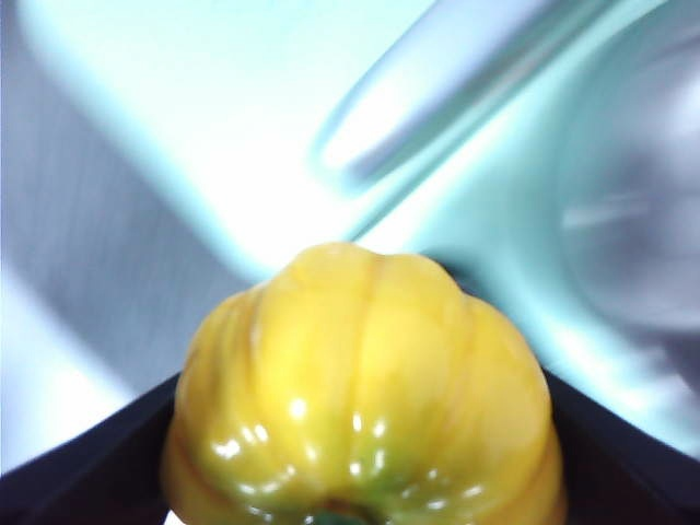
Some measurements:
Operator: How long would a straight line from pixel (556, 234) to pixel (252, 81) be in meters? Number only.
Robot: 0.137
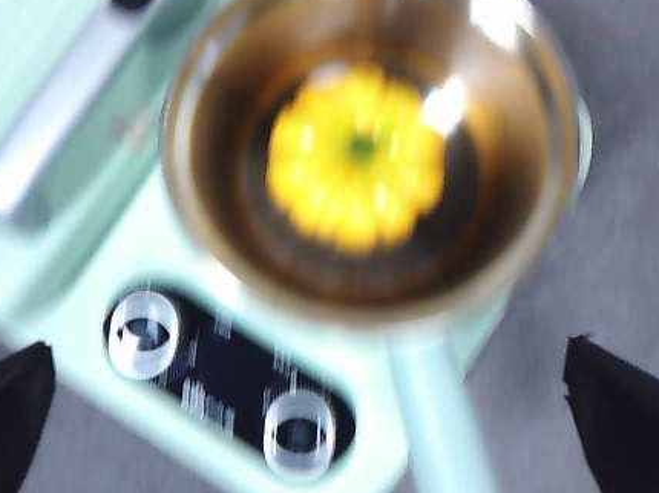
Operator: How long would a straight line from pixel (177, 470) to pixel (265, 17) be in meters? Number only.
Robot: 0.256
